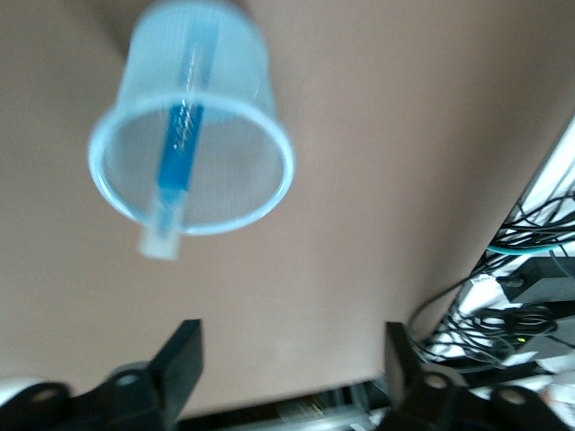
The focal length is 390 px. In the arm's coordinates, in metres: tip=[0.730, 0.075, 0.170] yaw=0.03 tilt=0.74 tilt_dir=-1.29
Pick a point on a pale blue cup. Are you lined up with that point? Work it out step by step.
Pale blue cup: pixel (205, 35)
Going straight down, the gripper lands at: (269, 207)
Error right in the picture ≈ -0.016 m
Error up in the picture ≈ 0.080 m
Picture right, in the arm's axes = (cos(yaw), sin(yaw)) = (cos(0.03), sin(0.03)) = (1.000, 0.030)
Picture up, in the arm's axes = (-sin(yaw), cos(yaw)) = (-0.030, 1.000)
Move = error right × picture right + error up × picture up = -0.016 × (1.000, 0.030) + 0.080 × (-0.030, 1.000) = (-0.018, 0.080) m
Goal = tip + move = (0.730, 0.075) + (-0.018, 0.080) = (0.712, 0.155) m
Distance to move = √((-0.018)² + 0.080²) = 0.082 m
Lined up (within 0.02 m)? 0.082 ≥ 0.02, so no
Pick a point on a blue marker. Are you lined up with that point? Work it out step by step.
Blue marker: pixel (180, 139)
Going straight down, the gripper lands at: (269, 207)
Error right in the picture ≈ -0.037 m
Error up in the picture ≈ 0.042 m
Picture right, in the arm's axes = (cos(yaw), sin(yaw)) = (cos(0.03), sin(0.03)) = (1.000, 0.030)
Picture up, in the arm's axes = (-sin(yaw), cos(yaw)) = (-0.030, 1.000)
Move = error right × picture right + error up × picture up = -0.037 × (1.000, 0.030) + 0.042 × (-0.030, 1.000) = (-0.038, 0.041) m
Goal = tip + move = (0.730, 0.075) + (-0.038, 0.041) = (0.692, 0.116) m
Distance to move = √((-0.038)² + 0.041²) = 0.056 m
Lined up (within 0.02 m)? 0.056 ≥ 0.02, so no
